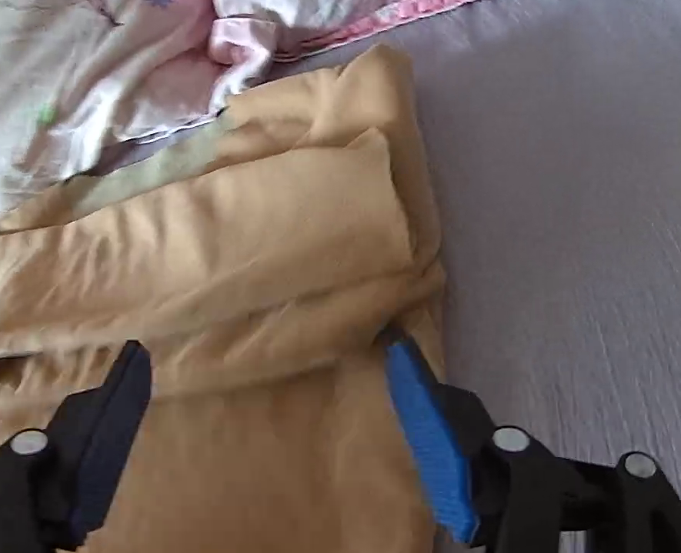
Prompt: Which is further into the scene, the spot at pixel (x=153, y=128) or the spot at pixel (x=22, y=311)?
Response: In terms of distance to the camera, between the spot at pixel (x=153, y=128) and the spot at pixel (x=22, y=311) the larger belongs to the spot at pixel (x=153, y=128).

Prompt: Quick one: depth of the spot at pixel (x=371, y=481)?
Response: In this image, the depth of the spot at pixel (x=371, y=481) is roughly 16.3 cm.

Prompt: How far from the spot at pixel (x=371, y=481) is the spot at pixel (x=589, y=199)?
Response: The vector from the spot at pixel (x=589, y=199) to the spot at pixel (x=371, y=481) has a length of 14.7 cm.

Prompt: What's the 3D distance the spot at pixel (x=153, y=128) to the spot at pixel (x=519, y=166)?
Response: As the crow flies, the spot at pixel (x=153, y=128) to the spot at pixel (x=519, y=166) is 26.9 cm.

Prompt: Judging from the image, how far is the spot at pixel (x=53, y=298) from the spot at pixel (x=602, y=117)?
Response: From the spot at pixel (x=53, y=298) to the spot at pixel (x=602, y=117) it is 35.8 cm.

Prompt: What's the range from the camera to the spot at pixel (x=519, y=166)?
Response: In this image, the depth of the spot at pixel (x=519, y=166) is roughly 21.2 cm.

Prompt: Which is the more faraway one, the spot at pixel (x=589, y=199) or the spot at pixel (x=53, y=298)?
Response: Between the spot at pixel (x=589, y=199) and the spot at pixel (x=53, y=298), the object deeper in the scene is the spot at pixel (x=53, y=298).

